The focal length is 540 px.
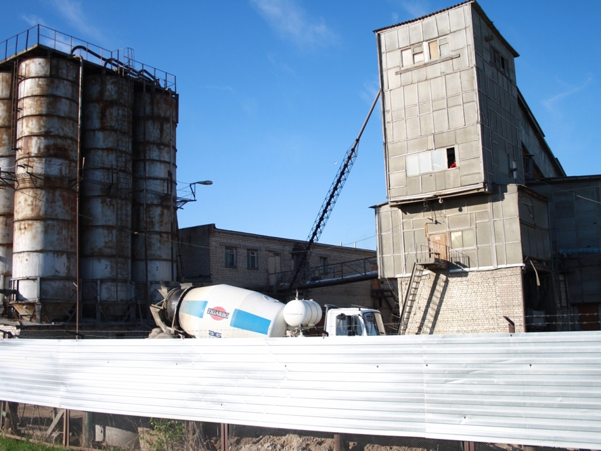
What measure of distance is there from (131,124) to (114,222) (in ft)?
18.3

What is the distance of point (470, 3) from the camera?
73.7 ft

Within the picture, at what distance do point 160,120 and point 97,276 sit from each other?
30.9 ft

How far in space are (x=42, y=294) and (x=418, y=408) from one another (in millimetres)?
21328

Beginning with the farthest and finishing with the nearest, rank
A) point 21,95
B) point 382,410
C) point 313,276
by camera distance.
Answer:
point 313,276 > point 21,95 > point 382,410

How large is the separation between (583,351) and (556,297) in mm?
19012

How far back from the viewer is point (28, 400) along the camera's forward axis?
11.6 m

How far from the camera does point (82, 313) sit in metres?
25.3

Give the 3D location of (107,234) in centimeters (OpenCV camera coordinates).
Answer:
(-939, 45, 2621)

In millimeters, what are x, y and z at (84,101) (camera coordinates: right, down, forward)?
(-11027, -6298, 27404)

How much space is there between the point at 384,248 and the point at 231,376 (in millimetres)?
16483

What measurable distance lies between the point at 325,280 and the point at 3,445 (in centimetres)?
2249

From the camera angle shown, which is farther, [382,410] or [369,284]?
[369,284]

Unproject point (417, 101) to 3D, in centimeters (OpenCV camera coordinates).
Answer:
(509, -541, 2339)

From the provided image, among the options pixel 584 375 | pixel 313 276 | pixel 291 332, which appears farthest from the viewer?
pixel 313 276

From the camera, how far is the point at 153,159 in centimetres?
2922

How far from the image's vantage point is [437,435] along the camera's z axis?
23.1ft

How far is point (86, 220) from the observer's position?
86.2 feet

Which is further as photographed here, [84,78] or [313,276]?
[313,276]

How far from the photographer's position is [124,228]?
26.9 m

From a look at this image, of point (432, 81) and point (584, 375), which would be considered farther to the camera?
point (432, 81)

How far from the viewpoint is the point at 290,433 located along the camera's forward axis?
8.91 meters

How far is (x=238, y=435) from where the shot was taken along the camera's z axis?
898 centimetres
